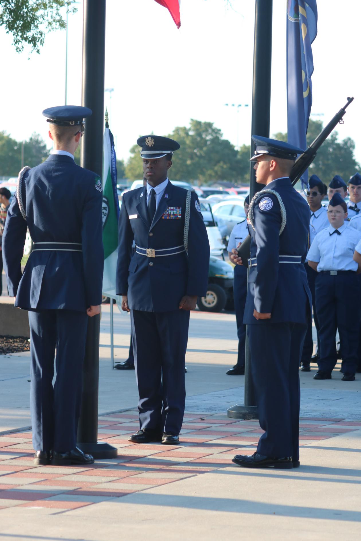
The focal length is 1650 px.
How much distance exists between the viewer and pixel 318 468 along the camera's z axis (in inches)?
397

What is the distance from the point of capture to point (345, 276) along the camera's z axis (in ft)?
58.9

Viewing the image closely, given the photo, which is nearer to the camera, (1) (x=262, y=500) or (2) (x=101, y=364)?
(1) (x=262, y=500)

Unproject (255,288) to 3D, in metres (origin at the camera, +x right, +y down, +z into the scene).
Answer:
(0.46, 0.11, 10.05)

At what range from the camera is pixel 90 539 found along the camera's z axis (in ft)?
23.7

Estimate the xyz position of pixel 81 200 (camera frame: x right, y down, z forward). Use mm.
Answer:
(-587, -418, 9802)

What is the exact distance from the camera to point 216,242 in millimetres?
38196

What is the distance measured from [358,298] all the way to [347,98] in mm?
5386

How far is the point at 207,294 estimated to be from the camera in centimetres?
3046

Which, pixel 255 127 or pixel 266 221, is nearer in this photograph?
pixel 266 221

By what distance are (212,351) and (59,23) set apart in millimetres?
6374

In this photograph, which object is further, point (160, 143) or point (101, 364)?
point (101, 364)

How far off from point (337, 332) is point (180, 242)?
12.4m

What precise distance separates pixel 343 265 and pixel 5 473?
8929 millimetres

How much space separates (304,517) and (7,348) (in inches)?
491

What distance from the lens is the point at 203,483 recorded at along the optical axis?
9.23 meters

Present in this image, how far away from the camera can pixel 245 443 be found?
11324mm

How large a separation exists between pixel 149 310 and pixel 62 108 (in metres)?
2.03

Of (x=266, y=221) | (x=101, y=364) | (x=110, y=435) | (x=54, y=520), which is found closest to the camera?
(x=54, y=520)

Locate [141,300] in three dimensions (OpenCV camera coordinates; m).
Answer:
(-0.27, 0.21, 11.53)

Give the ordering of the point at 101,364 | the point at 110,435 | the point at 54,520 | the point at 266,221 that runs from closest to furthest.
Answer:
the point at 54,520
the point at 266,221
the point at 110,435
the point at 101,364

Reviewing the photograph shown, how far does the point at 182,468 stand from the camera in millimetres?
9927

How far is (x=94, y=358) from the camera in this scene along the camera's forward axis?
1049 centimetres
